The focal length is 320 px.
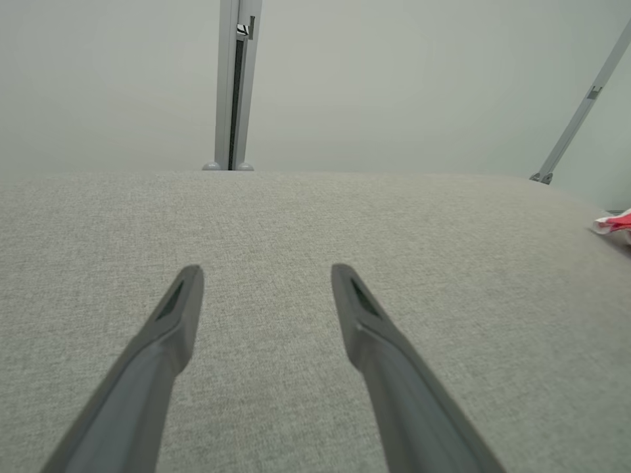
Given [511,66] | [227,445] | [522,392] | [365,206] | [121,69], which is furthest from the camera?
[511,66]

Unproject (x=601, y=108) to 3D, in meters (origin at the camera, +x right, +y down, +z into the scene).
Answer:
(0.851, -0.382, 1.038)

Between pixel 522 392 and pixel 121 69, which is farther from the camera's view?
pixel 121 69

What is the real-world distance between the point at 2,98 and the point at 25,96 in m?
0.035

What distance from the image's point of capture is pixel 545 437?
0.153 m

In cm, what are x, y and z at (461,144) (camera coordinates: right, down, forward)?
(38.7, -24.4, 91.5)

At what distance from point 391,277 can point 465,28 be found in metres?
0.730

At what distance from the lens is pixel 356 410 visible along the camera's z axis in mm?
140

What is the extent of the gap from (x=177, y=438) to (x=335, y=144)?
2.362 feet

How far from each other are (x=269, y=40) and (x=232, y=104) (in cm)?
13.1

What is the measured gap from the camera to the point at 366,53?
0.669 metres

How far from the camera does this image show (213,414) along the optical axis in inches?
4.86

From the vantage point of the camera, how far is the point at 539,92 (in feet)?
2.977

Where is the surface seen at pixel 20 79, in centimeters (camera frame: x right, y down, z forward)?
(-47.1, -25.5, 45.8)

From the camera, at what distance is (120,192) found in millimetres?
260

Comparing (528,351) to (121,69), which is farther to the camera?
(121,69)

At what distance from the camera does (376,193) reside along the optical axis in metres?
0.361

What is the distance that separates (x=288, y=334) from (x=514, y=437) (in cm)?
11.3

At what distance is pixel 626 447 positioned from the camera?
16.0 cm

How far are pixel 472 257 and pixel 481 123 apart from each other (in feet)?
2.503

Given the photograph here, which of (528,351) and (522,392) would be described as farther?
(528,351)

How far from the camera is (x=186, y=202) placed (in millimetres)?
263

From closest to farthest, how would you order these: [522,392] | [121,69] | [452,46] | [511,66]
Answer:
[522,392] < [121,69] < [452,46] < [511,66]
